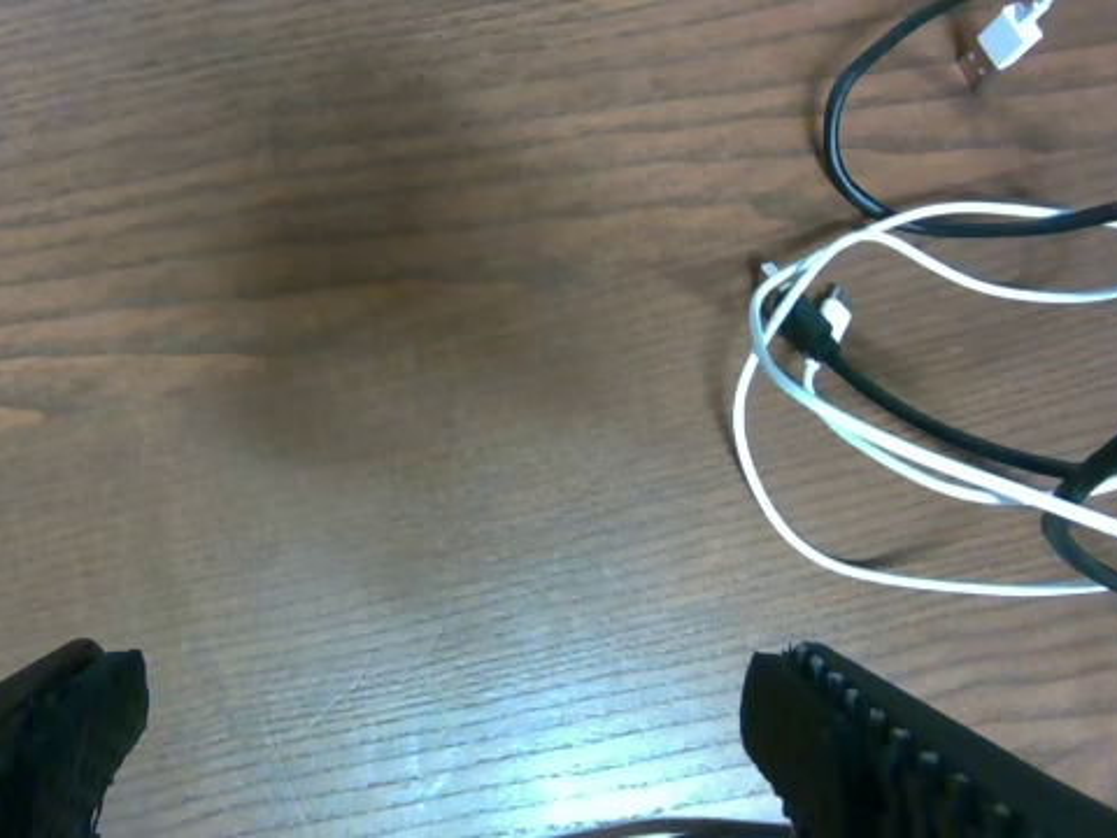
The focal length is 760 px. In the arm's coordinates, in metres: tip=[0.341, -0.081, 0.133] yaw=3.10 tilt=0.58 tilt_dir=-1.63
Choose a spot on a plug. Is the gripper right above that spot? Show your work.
Plug: pixel (1013, 33)
Spot straight below the gripper: (440, 582)
Error right in the image ≈ 0.182 m
Error up in the image ≈ 0.175 m
Image right, in the arm's axes = (cos(yaw), sin(yaw)) = (cos(3.10), sin(3.10)) = (-0.999, 0.042)
Image up, in the arm's axes = (-sin(yaw), cos(yaw)) = (-0.042, -0.999)
Move = error right * image right + error up * image up = 0.182 * (-0.999, 0.042) + 0.175 * (-0.042, -0.999) = (-0.189, -0.167) m
Goal = tip + move = (0.341, -0.081) + (-0.189, -0.167) = (0.152, -0.248) m
Distance to move = sqrt((-0.189)^2 + (-0.167)^2) = 0.252 m
Lined up (within 0.02 m)? 0.252 >= 0.02, so no
